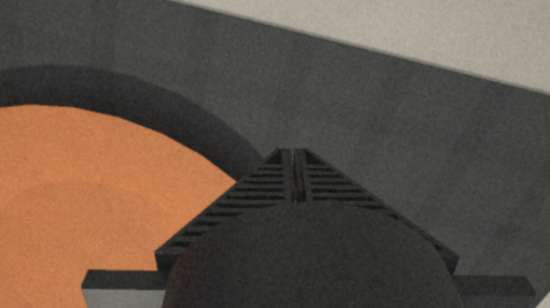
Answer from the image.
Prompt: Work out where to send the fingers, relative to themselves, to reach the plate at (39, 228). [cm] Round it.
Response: Shift 15cm left, 10cm down and 7cm forward.

